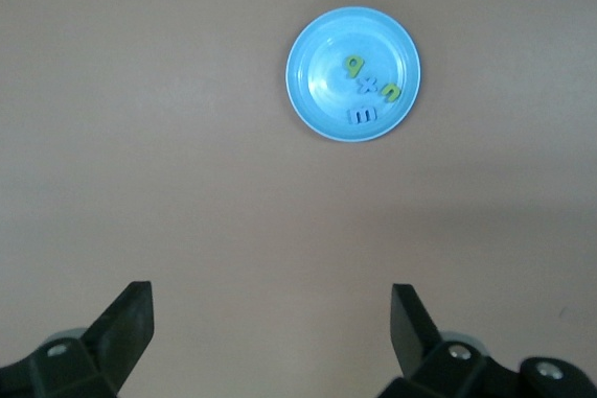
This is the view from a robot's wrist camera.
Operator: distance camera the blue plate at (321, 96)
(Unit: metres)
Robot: 0.63 m
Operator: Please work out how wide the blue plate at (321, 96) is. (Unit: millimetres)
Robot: 201 mm
